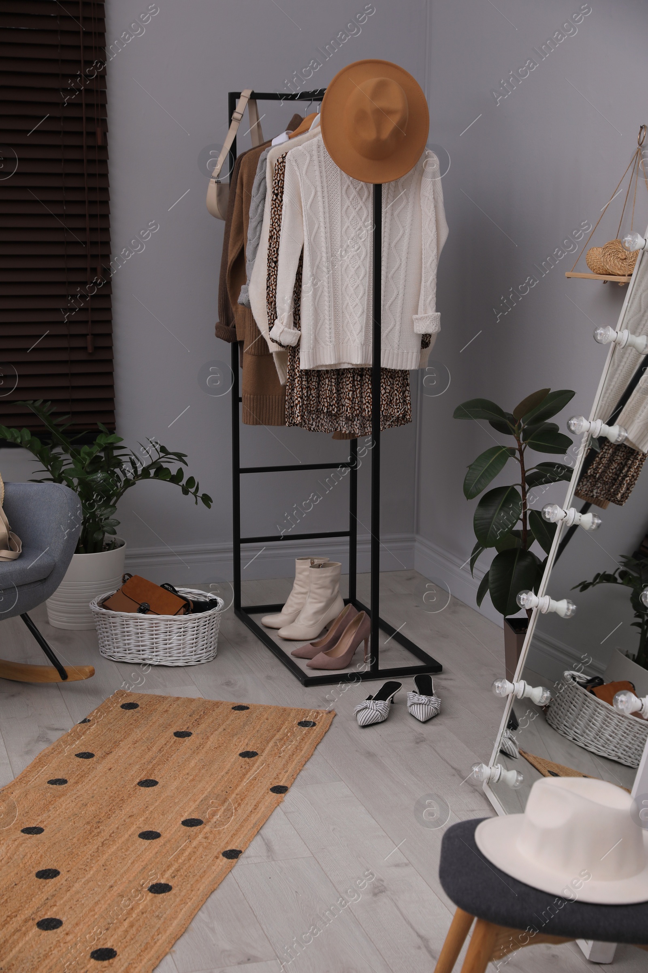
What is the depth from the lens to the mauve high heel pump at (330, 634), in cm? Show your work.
Edge pixels: (299, 658), (357, 609)
Physical span across the line of sight ≈ 24.5 cm
Span in the image = √((357 - 299)² + (658 - 609)²) = 76 px
Focal length ≈ 870 px
Depth = focal length × physical span / span in the image = 870 × 24.5 / 76 = 280.5 cm
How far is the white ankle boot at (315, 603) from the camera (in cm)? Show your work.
Edge pixels: (338, 562), (299, 641)
Physical span across the line of sight ≈ 30.0 cm
Span in the image = √((338 - 299)² + (641 - 562)²) = 88 px
Depth = focal length × physical span / span in the image = 870 × 30.0 / 88 = 296.6 cm
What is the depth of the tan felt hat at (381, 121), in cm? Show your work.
Edge pixels: (374, 59), (374, 184)
Physical span across the line of sight ≈ 33.6 cm
Span in the image = 184 - 59 = 125 px
Depth = focal length × physical span / span in the image = 870 × 33.6 / 125 = 233.9 cm
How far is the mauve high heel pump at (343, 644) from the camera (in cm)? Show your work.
Edge pixels: (307, 667), (365, 612)
Physical span across the line of sight ≈ 25.4 cm
Span in the image = √((365 - 307)² + (667 - 612)²) = 80 px
Depth = focal length × physical span / span in the image = 870 × 25.4 / 80 = 276.2 cm
